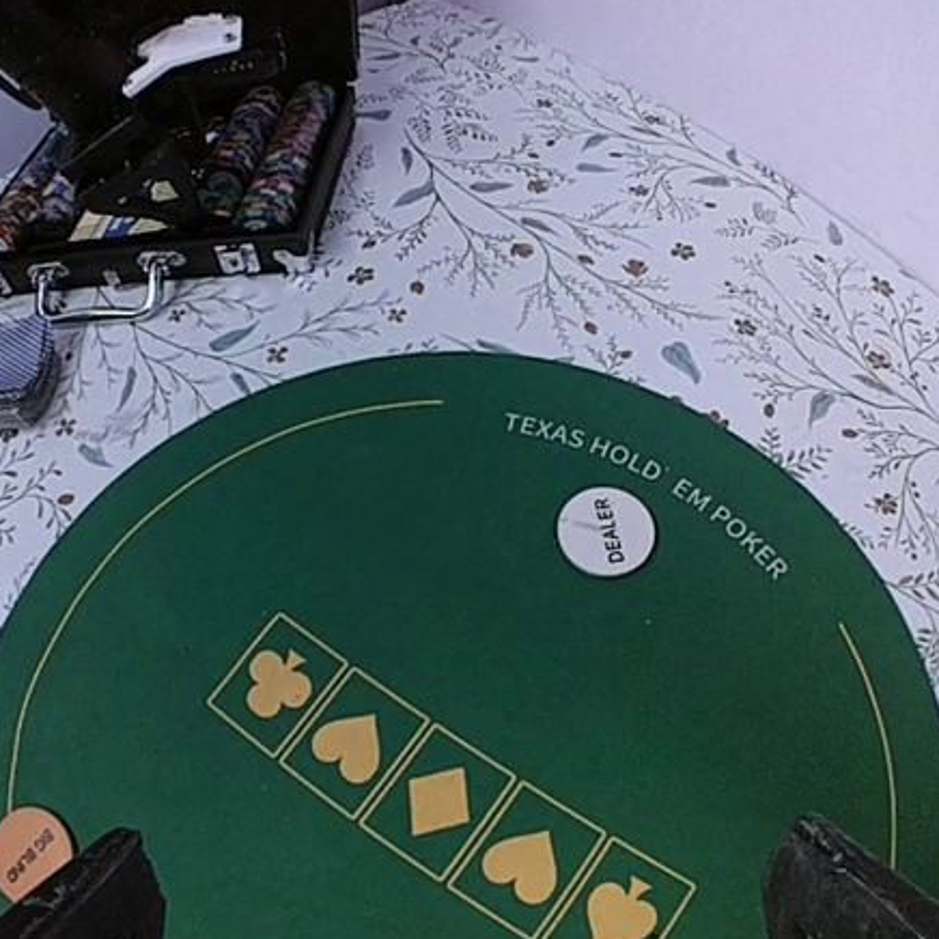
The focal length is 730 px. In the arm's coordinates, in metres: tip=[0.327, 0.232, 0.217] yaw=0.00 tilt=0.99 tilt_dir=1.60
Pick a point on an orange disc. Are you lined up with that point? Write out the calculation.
Orange disc: pixel (31, 847)
Spot straight below the gripper: (483, 891)
Error right in the image ≈ -0.209 m
Error up in the image ≈ 0.004 m
Image right, in the arm's axes = (cos(yaw), sin(yaw)) = (cos(0.00), sin(0.00)) = (1.000, 0.000)
Image up, in the arm's axes = (-sin(yaw), cos(yaw)) = (0.000, 1.000)
Move = error right × image right + error up × image up = -0.209 × (1.000, 0.000) + 0.004 × (0.000, 1.000) = (-0.209, 0.004) m
Goal = tip + move = (0.327, 0.232) + (-0.209, 0.004) = (0.118, 0.236) m
Distance to move = √((-0.209)² + 0.004²) = 0.209 m
Lined up (within 0.02 m)? 0.209 ≥ 0.02, so no
